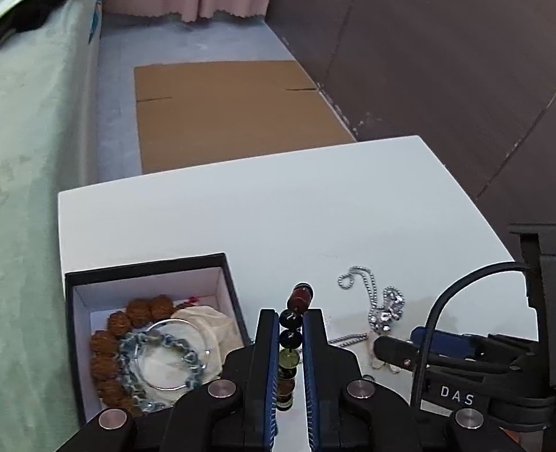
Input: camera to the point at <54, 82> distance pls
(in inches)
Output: about 15.5 inches
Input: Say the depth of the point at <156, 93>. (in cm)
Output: about 110.0 centimetres
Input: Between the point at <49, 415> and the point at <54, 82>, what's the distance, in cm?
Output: about 42.4 centimetres
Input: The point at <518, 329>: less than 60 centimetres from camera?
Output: yes
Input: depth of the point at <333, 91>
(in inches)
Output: about 47.6 inches
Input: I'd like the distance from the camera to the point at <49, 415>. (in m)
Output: about 0.178 metres
